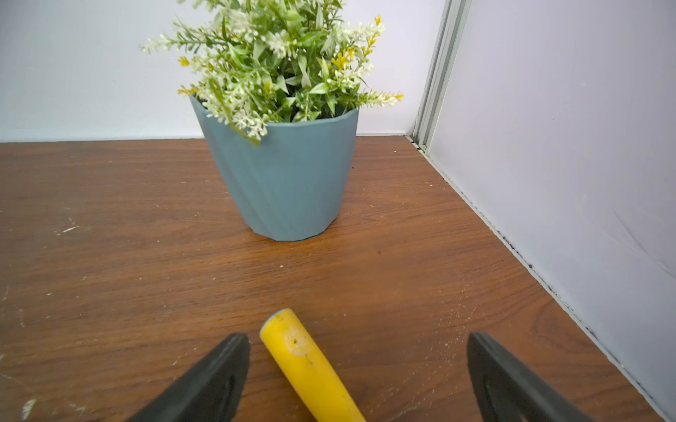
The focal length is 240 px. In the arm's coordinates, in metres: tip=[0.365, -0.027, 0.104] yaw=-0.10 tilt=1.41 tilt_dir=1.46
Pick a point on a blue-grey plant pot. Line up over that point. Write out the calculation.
Blue-grey plant pot: pixel (288, 183)
Spot straight below the gripper: (339, 408)
Gap right in the picture: about -0.049 m
Gap up in the picture: about 0.118 m
Picture right, in the arm's axes = (cos(yaw), sin(yaw)) = (cos(-0.10), sin(-0.10)) = (0.995, -0.100)
Picture up, in the arm's axes = (-sin(yaw), cos(yaw)) = (0.100, 0.995)
Move = gap right * picture right + gap up * picture up = -0.049 * (0.995, -0.100) + 0.118 * (0.100, 0.995) = (-0.037, 0.122) m
Goal = tip + move = (0.365, -0.027) + (-0.037, 0.122) = (0.328, 0.095) m
Distance to move = sqrt((-0.037)^2 + 0.122^2) = 0.127 m
Lined up before moving (within 0.02 m)? 0.127 >= 0.02, so no
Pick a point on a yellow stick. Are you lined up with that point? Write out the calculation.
Yellow stick: pixel (303, 362)
Spot straight below the gripper: (339, 408)
Gap right in the picture: about -0.023 m
Gap up in the picture: about 0.019 m
Picture right, in the arm's axes = (cos(yaw), sin(yaw)) = (cos(-0.10), sin(-0.10)) = (0.995, -0.100)
Picture up, in the arm's axes = (-sin(yaw), cos(yaw)) = (0.100, 0.995)
Move = gap right * picture right + gap up * picture up = -0.023 * (0.995, -0.100) + 0.019 * (0.100, 0.995) = (-0.021, 0.021) m
Goal = tip + move = (0.365, -0.027) + (-0.021, 0.021) = (0.344, -0.006) m
Distance to move = sqrt((-0.021)^2 + 0.021^2) = 0.030 m
Lined up (within 0.02 m)? 0.030 >= 0.02, so no
